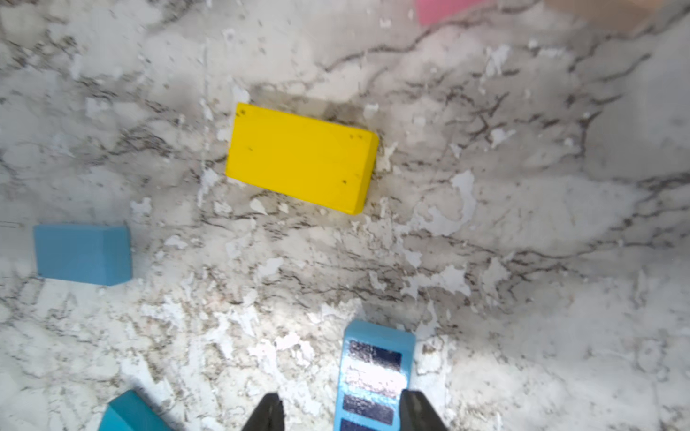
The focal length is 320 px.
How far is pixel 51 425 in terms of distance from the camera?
203 mm

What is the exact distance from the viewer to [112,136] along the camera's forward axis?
173mm

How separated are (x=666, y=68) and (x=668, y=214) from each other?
0.146 ft

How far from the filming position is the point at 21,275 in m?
0.20

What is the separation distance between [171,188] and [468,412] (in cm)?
17.3

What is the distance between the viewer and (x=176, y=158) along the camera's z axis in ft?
0.53

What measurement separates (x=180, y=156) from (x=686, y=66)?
7.95 inches

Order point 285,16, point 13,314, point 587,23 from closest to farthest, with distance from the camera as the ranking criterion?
point 587,23, point 285,16, point 13,314

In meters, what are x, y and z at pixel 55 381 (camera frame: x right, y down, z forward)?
(-0.195, 0.104, 0.199)

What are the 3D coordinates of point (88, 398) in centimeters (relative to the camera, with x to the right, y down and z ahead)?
(-16.5, 11.0, 19.1)

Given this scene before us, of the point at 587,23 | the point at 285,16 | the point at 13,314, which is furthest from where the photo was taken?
the point at 13,314

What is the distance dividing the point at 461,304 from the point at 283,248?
8.1cm

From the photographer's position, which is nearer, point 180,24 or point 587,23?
point 587,23

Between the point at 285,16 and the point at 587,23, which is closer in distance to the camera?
the point at 587,23

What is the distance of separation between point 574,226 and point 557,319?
33 millimetres

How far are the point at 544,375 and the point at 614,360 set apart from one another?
2.3cm

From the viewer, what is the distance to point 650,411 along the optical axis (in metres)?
0.11

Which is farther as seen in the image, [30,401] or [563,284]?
[30,401]

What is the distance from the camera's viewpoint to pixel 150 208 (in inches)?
6.62

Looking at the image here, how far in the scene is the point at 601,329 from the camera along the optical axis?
11.6cm

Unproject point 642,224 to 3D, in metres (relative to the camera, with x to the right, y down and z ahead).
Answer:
(0.102, 0.003, 0.112)

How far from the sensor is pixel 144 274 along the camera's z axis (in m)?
0.17

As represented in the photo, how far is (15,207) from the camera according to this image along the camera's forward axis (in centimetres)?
19.9
